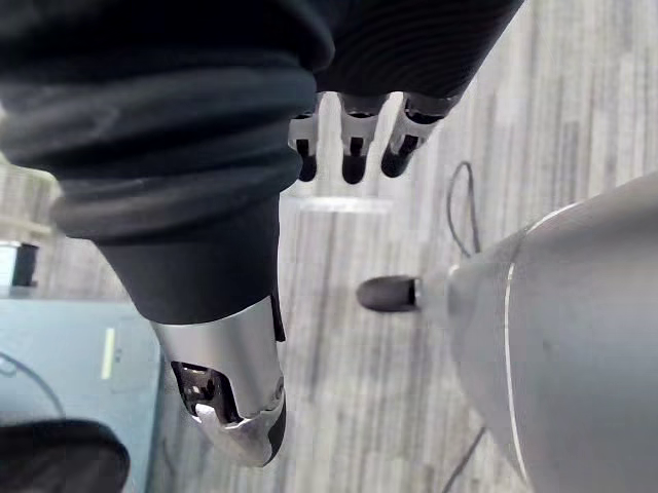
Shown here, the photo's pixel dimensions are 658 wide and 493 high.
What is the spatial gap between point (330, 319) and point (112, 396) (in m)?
0.431

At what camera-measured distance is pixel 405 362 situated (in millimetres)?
574

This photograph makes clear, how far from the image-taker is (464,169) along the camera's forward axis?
0.608 meters

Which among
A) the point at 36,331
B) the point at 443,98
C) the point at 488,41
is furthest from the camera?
the point at 36,331

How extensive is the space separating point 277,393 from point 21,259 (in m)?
1.131

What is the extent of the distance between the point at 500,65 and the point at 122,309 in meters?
0.897

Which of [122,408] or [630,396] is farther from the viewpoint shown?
[122,408]

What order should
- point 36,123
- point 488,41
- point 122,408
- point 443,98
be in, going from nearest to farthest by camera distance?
point 36,123 → point 488,41 → point 443,98 → point 122,408

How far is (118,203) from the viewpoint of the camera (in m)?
0.052

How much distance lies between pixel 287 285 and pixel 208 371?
609mm

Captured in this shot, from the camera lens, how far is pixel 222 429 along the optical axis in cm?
8.0

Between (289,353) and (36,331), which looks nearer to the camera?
(36,331)

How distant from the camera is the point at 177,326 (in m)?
0.065

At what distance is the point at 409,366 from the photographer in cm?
57.1

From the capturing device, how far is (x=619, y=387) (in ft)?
0.359

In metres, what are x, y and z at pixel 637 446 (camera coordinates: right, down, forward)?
(0.109, 0.065, 0.103)

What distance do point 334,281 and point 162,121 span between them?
60.5 centimetres

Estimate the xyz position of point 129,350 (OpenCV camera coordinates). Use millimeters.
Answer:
(-377, 184, 607)

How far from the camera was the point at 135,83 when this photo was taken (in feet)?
0.145

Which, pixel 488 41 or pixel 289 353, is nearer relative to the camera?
pixel 488 41

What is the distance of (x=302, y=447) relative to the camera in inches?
23.75

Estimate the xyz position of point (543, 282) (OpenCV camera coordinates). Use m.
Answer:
(0.088, 0.010, 0.124)

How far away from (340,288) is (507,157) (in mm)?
404
